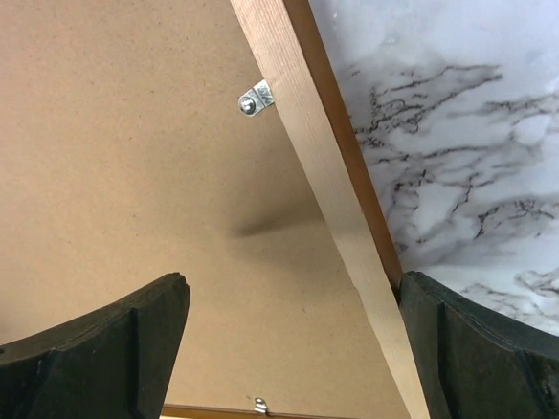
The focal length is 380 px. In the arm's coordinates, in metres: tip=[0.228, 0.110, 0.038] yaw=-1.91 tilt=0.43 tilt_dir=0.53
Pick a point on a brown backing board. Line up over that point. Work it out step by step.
Brown backing board: pixel (137, 176)
Where the gripper would land: (309, 252)
Error right in the picture ~ -0.083 m
Error up in the picture ~ 0.025 m
Picture right, in the arm's axes = (cos(yaw), sin(yaw)) = (cos(-1.91), sin(-1.91)) = (-0.333, -0.943)
Picture up, in the arm's axes = (-sin(yaw), cos(yaw)) = (0.943, -0.333)
Move = error right * picture right + error up * picture up = -0.083 * (-0.333, -0.943) + 0.025 * (0.943, -0.333) = (0.051, 0.070) m
Target = tip + move = (0.228, 0.110) + (0.051, 0.070) = (0.279, 0.180) m
Distance to move = sqrt(0.051**2 + 0.070**2) = 0.087 m
Lined up already (within 0.02 m)? 0.087 >= 0.02, so no
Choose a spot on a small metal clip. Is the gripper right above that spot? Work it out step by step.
Small metal clip: pixel (260, 404)
Where the gripper would land: (309, 252)
Error right in the picture ~ -0.036 m
Error up in the picture ~ -0.137 m
Picture right, in the arm's axes = (cos(yaw), sin(yaw)) = (cos(-1.91), sin(-1.91)) = (-0.333, -0.943)
Picture up, in the arm's axes = (-sin(yaw), cos(yaw)) = (0.943, -0.333)
Move = error right * picture right + error up * picture up = -0.036 * (-0.333, -0.943) + (-0.137) * (0.943, -0.333) = (-0.117, 0.080) m
Target = tip + move = (0.228, 0.110) + (-0.117, 0.080) = (0.111, 0.190) m
Distance to move = sqrt((-0.117)**2 + 0.080**2) = 0.142 m
Lined up (within 0.02 m)? 0.142 >= 0.02, so no
